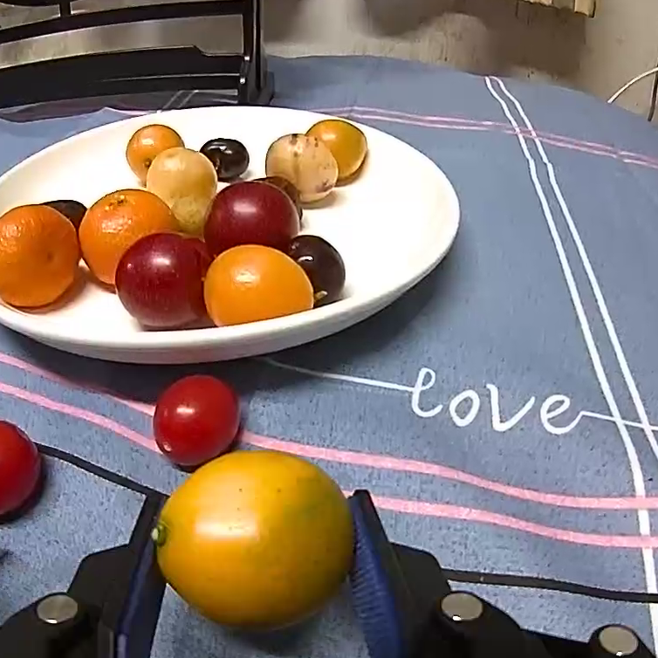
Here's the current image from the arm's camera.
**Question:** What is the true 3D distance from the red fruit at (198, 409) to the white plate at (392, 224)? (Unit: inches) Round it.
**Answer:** 6 inches

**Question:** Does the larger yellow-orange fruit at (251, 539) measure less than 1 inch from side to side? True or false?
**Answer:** false

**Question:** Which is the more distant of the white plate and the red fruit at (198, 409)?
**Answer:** the white plate

